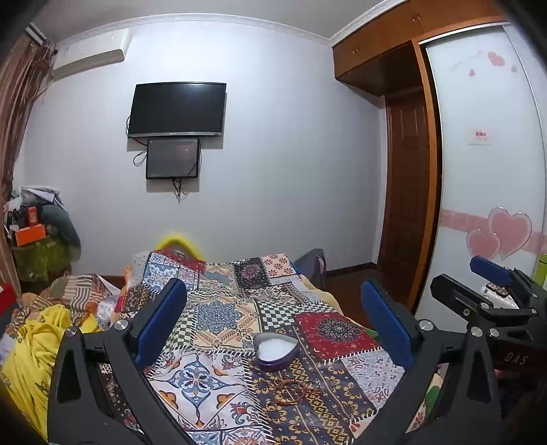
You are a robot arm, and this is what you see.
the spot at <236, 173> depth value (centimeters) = 155.3
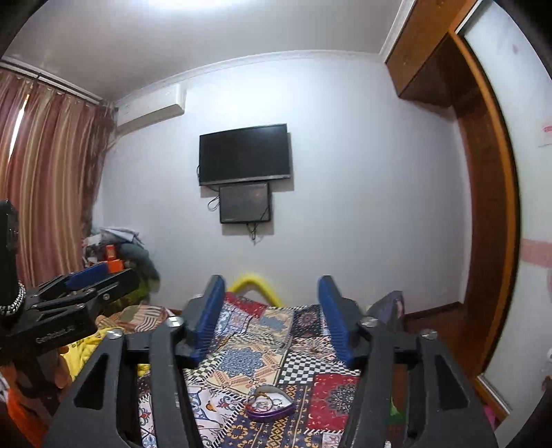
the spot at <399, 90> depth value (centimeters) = 133.4
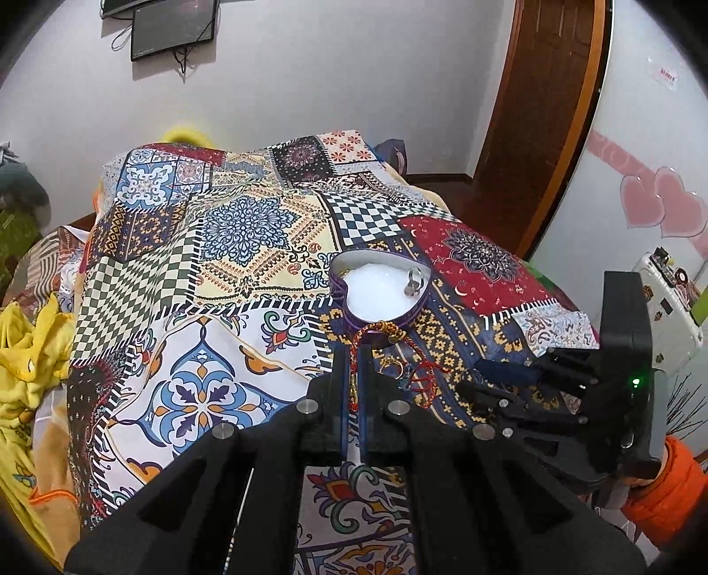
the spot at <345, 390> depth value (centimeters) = 8.9
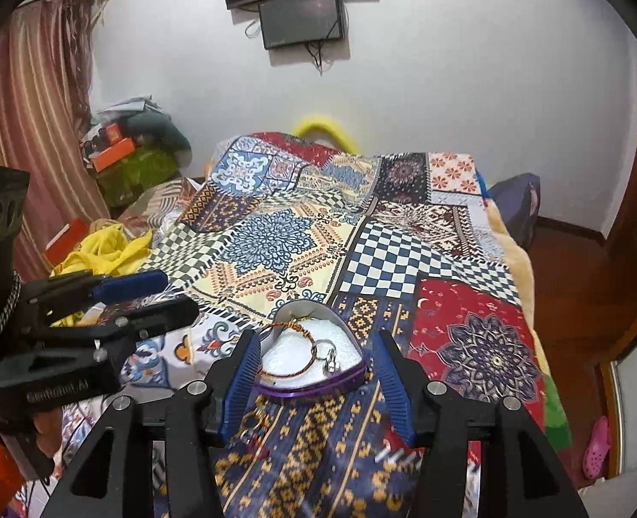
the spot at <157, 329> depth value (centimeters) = 11.6
